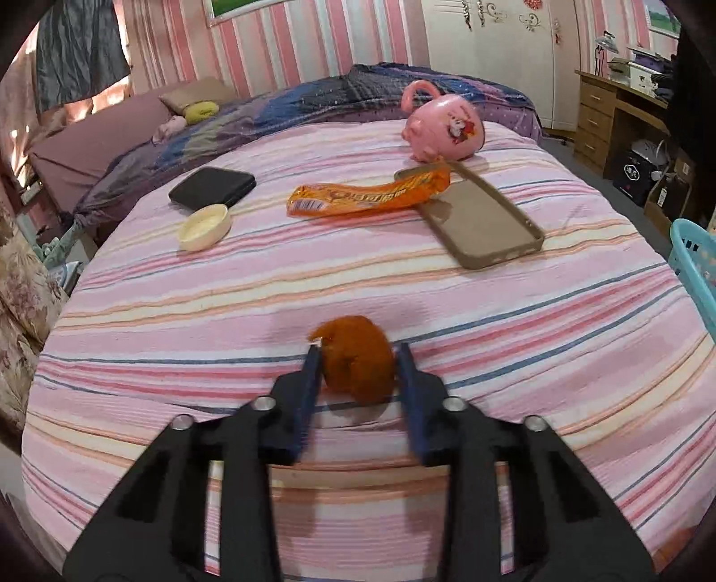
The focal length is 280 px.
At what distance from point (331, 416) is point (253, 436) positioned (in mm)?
58

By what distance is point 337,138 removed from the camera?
355 millimetres

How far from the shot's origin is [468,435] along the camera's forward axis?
0.204 ft

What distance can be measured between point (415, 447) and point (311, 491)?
0.059 meters

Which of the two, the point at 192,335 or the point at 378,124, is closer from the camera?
the point at 192,335

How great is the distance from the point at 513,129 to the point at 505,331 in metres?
0.900

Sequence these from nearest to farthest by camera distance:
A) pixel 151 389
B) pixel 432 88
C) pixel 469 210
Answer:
pixel 151 389 < pixel 469 210 < pixel 432 88

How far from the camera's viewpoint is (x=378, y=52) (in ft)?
6.293

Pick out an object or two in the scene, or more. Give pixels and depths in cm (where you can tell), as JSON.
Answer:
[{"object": "pink striped bedspread", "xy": [224, 313], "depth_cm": 17.0}, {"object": "black wallet", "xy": [213, 186], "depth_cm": 30.7}, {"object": "cream lid", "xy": [205, 226]}, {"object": "orange snack wrapper", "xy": [372, 197], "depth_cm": 22.6}, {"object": "tipped pink mug", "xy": [443, 127], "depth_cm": 24.2}, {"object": "brown phone case", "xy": [483, 224], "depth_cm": 18.9}]

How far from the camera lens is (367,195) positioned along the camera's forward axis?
0.754 feet

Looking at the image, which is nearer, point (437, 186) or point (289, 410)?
point (289, 410)

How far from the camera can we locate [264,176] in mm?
318

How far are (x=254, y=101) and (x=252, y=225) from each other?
1364 millimetres

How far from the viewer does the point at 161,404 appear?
124 millimetres

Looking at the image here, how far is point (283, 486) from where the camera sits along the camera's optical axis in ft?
0.303

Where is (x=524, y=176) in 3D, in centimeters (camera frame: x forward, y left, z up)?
(23.2, -17.1, 11.2)

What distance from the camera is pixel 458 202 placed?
8.48 inches

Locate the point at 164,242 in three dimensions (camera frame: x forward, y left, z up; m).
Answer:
(0.258, 0.220, 0.048)
